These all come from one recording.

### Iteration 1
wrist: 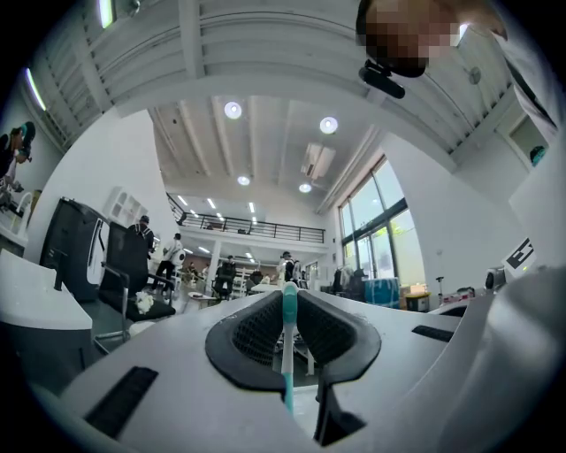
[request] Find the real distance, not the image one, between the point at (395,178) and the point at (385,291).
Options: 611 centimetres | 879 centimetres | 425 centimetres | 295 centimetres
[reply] 295 centimetres
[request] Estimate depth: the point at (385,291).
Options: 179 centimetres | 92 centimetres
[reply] 179 centimetres
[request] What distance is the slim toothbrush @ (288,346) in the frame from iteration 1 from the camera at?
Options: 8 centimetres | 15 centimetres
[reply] 8 centimetres
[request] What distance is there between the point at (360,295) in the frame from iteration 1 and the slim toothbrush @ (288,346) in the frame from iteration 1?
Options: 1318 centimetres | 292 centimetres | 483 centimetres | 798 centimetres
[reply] 292 centimetres

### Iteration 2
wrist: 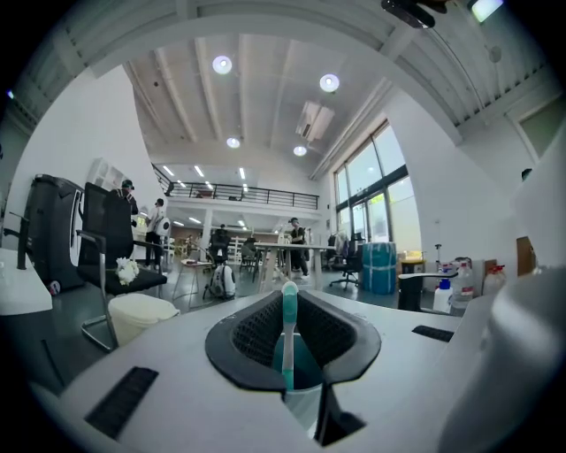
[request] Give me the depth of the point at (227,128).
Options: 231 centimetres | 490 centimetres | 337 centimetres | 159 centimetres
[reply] 490 centimetres
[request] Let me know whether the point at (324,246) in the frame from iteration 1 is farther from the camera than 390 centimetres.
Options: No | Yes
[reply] Yes
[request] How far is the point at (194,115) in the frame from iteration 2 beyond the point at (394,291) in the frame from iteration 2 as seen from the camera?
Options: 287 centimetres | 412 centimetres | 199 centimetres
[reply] 199 centimetres
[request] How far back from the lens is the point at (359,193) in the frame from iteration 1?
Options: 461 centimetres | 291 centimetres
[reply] 461 centimetres
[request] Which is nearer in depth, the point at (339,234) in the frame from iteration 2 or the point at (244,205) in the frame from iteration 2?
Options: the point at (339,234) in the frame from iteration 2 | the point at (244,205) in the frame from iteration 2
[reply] the point at (339,234) in the frame from iteration 2
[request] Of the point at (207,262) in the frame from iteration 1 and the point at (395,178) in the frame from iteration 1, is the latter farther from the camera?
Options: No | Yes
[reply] No
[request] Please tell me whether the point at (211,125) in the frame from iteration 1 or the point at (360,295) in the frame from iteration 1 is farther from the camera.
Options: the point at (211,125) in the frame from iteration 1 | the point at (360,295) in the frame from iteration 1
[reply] the point at (211,125) in the frame from iteration 1
